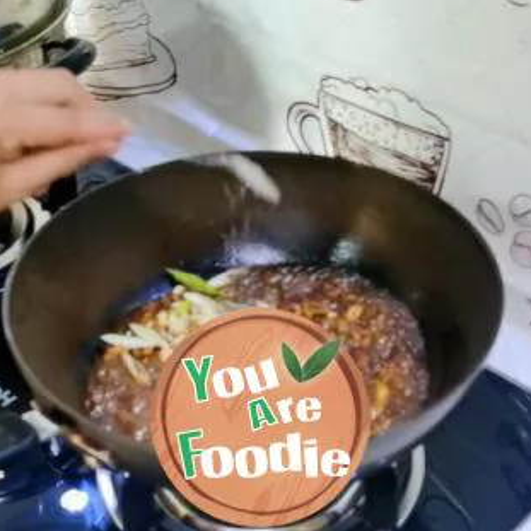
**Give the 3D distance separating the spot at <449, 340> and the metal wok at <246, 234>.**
roughly 17.8 cm

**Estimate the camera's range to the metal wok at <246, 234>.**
roughly 120.9 cm

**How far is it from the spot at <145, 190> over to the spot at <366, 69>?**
roughly 17.3 cm

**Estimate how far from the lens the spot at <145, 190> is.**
roughly 118.1 cm

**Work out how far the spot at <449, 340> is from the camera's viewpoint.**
roughly 111.2 cm

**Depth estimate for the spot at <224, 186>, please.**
roughly 119.4 cm

